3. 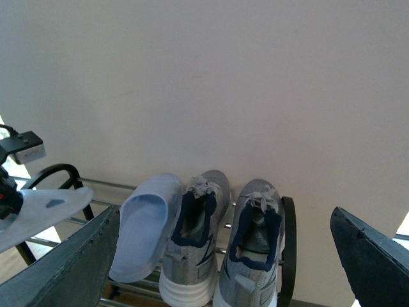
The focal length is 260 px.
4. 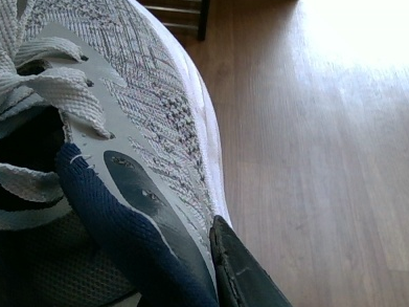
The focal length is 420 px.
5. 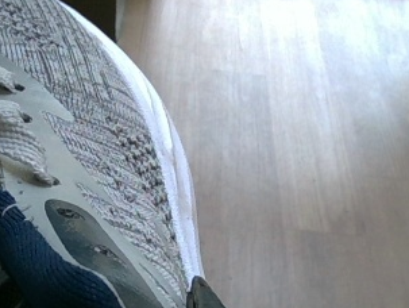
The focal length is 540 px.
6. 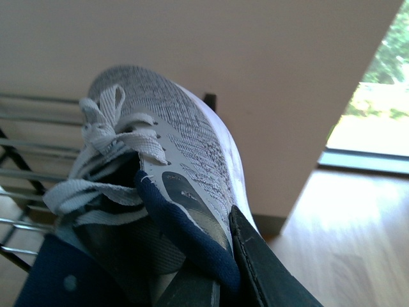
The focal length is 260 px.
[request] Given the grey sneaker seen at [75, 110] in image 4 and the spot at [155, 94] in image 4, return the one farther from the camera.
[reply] spot at [155, 94] in image 4
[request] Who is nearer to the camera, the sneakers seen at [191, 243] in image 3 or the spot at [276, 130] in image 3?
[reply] sneakers seen at [191, 243] in image 3
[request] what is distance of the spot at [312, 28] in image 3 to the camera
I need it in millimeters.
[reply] 392
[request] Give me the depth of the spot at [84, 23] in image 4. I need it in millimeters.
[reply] 143
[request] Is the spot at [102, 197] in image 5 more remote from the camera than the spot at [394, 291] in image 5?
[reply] no
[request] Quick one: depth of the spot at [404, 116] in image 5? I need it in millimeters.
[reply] 946
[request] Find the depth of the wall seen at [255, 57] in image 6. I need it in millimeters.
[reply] 427
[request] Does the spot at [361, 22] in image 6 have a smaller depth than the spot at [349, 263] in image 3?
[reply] no
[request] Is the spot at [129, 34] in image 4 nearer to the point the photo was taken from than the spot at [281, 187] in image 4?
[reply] yes
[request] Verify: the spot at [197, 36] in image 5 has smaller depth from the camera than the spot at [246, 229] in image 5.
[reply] no
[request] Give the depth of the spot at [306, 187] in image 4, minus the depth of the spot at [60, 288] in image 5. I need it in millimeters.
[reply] 653
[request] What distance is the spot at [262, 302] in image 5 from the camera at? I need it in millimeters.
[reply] 644
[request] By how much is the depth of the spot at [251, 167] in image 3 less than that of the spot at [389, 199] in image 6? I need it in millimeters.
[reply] 499
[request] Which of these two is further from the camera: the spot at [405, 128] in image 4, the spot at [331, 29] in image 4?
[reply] spot at [331, 29] in image 4
